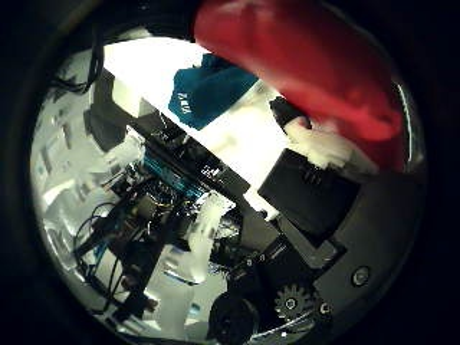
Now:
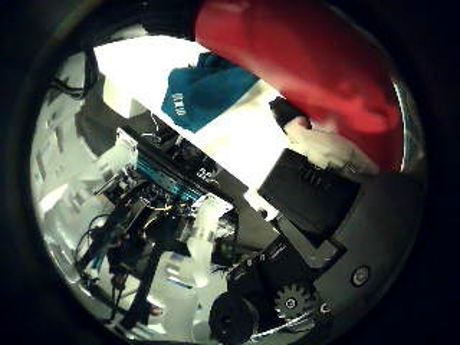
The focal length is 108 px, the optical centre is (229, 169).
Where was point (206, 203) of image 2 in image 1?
[209, 200]
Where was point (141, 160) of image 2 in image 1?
[148, 156]
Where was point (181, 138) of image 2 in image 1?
[188, 137]
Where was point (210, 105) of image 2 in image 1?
[213, 104]
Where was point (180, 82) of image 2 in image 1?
[185, 82]
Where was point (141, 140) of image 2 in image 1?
[149, 137]
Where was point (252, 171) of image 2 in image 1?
[252, 171]
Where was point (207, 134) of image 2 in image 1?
[211, 132]
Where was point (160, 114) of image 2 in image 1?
[167, 113]
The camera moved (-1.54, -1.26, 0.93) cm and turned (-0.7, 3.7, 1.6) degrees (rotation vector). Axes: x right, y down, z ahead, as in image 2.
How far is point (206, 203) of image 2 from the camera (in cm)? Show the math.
Match in image 1: (209, 200)
Lens distortion: small
Corrected for the turn = (209, 200) rotated by (0.7, -3.7, -1.6) degrees = (203, 200)
Parallax in x = 203 - 206 = -3 px, too small to triangulate
Depth by eye: about 44.3 cm
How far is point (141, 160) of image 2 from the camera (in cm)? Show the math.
Match in image 1: (148, 156)
Lens distortion: too large to triangulate
Depth by eye: about 36.4 cm
